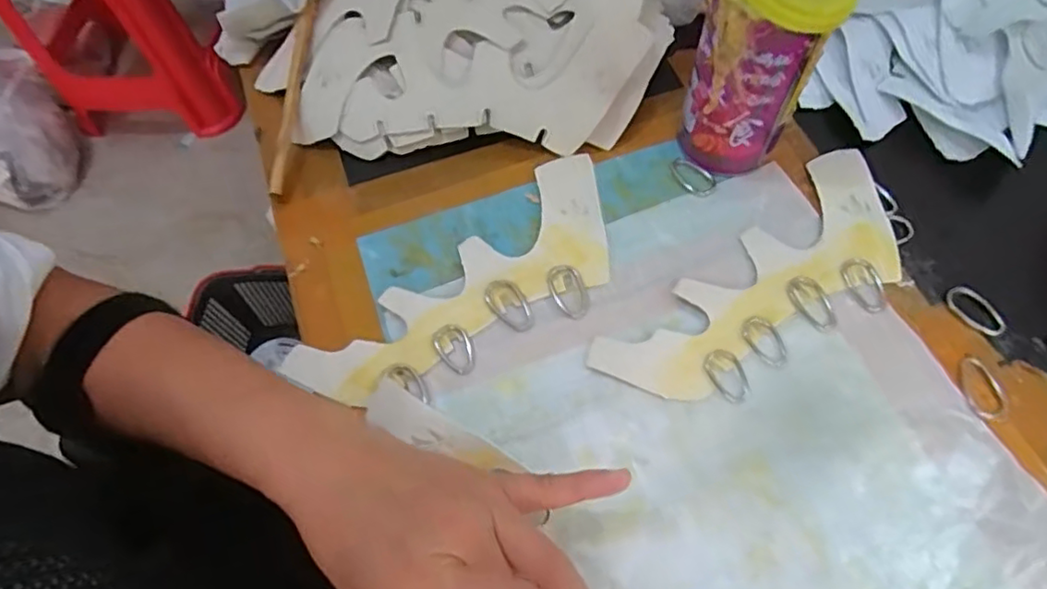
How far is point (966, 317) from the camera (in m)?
0.346
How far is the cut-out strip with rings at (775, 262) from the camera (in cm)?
36.0
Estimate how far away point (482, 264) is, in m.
0.359
